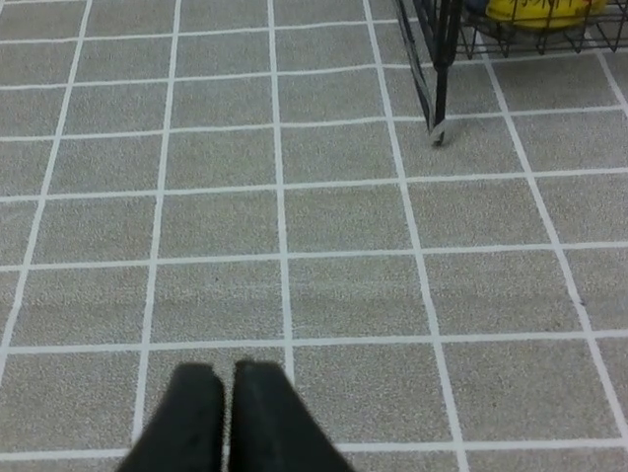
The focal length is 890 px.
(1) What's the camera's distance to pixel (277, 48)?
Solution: 42.6 centimeters
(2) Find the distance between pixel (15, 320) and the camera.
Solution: 30.4 centimeters
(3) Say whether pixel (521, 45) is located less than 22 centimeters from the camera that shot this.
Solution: no
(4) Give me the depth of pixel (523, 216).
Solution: 34.2 centimeters
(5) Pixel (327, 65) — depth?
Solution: 41.5 centimeters
